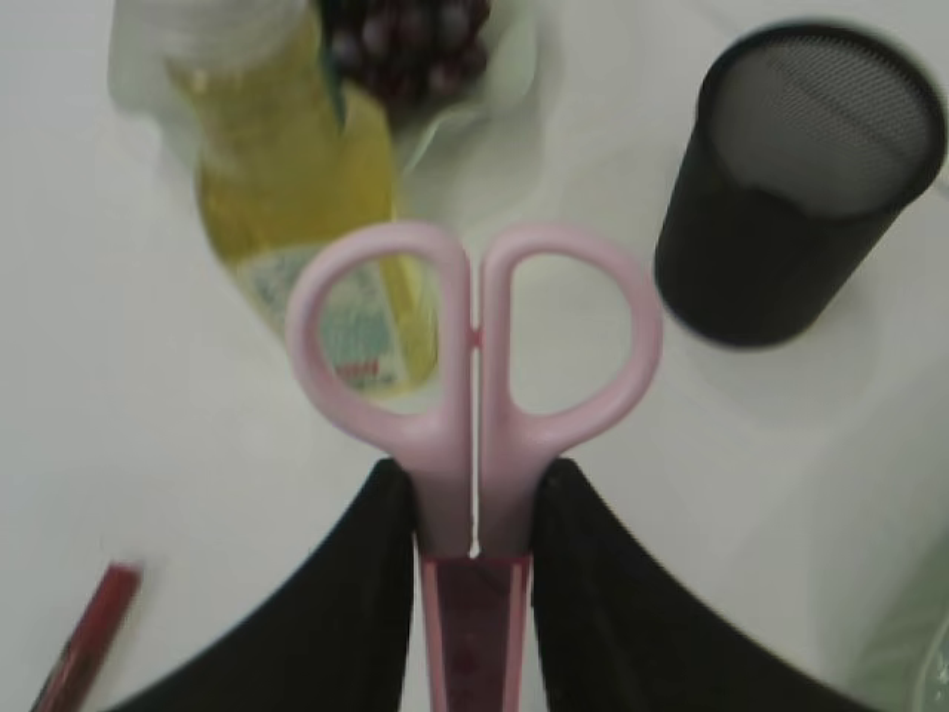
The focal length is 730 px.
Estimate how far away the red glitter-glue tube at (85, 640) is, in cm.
30.7
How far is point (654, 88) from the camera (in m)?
0.405
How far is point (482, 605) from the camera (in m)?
0.119
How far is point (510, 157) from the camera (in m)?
0.395
